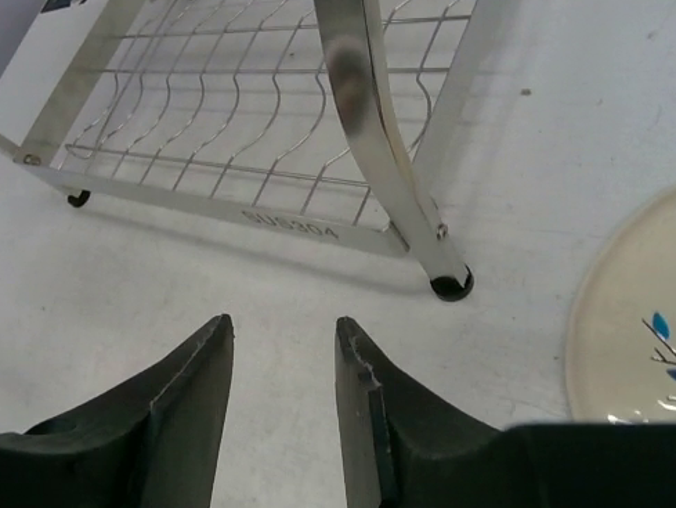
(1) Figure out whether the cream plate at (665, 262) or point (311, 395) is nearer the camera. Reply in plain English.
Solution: Of point (311, 395) and the cream plate at (665, 262), nearest the camera position is the cream plate at (665, 262).
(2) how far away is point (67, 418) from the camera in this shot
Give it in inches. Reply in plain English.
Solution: Along the camera's viewing axis, point (67, 418) is 3.0in out.
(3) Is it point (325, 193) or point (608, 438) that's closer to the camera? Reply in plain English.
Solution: In the comparison between point (325, 193) and point (608, 438), the closer to the camera is point (608, 438).
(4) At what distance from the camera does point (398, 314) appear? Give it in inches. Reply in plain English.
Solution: In this image, the depth of point (398, 314) is roughly 12.5in.
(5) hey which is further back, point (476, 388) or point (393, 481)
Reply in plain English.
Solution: In terms of distance to the camera, between point (476, 388) and point (393, 481) the larger belongs to point (476, 388).
